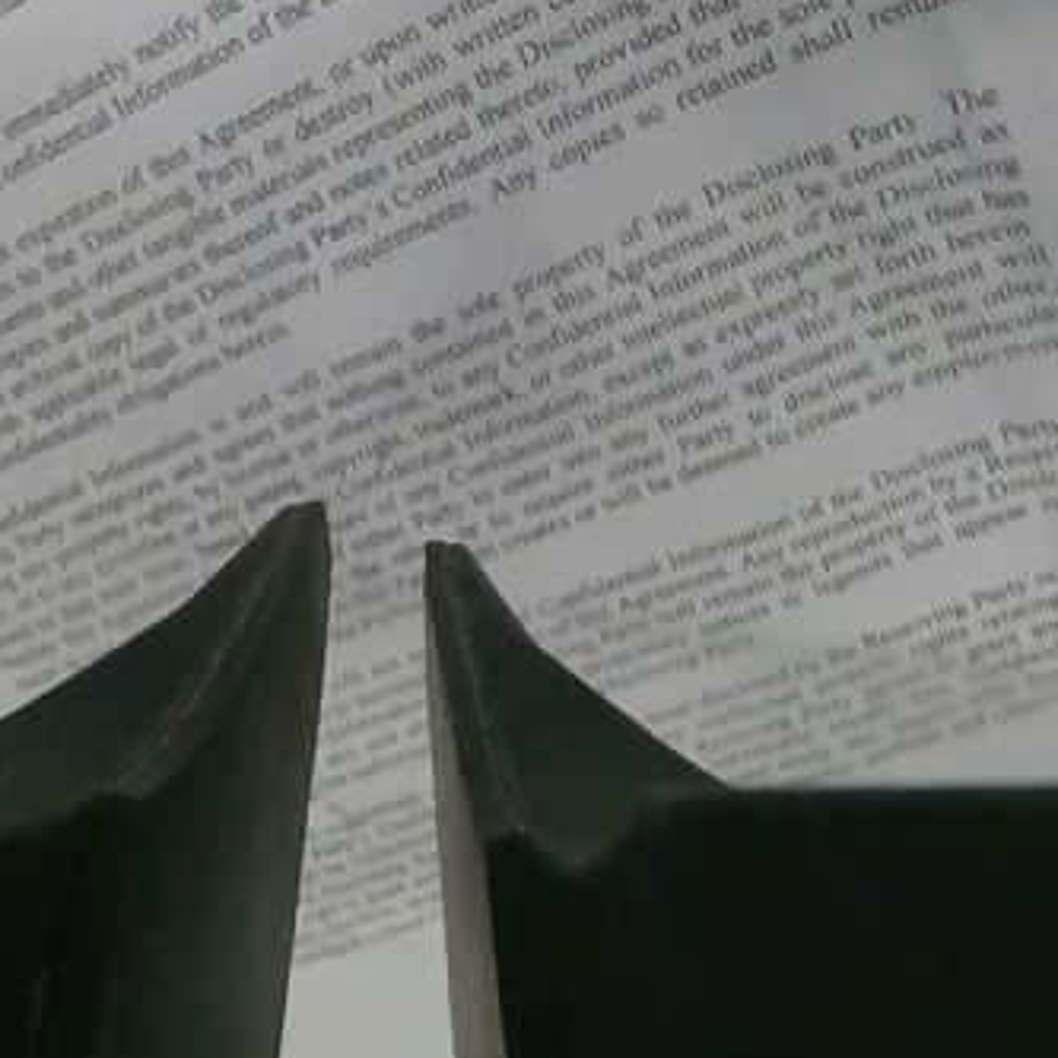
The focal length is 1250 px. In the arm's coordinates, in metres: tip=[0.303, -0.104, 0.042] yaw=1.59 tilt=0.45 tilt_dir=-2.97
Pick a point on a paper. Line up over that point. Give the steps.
Paper: pixel (627, 109)
Where the gripper would land: (377, 454)
Gap right in the image: about 0.032 m
Gap up in the image: about 0.049 m
Image right, in the arm's axes = (cos(yaw), sin(yaw)) = (cos(1.59), sin(1.59)) = (-0.019, 1.000)
Image up, in the arm's axes = (-sin(yaw), cos(yaw)) = (-1.000, -0.019)
Move = gap right * image right + gap up * image up = 0.032 * (-0.019, 1.000) + 0.049 * (-1.000, -0.019) = (-0.050, 0.031) m
Goal = tip + move = (0.303, -0.104) + (-0.050, 0.031) = (0.253, -0.073) m
Length of the move = sqrt((-0.050)^2 + 0.031^2) = 0.059 m
Already lined up (within 0.02 m)? 0.059 >= 0.02, so no
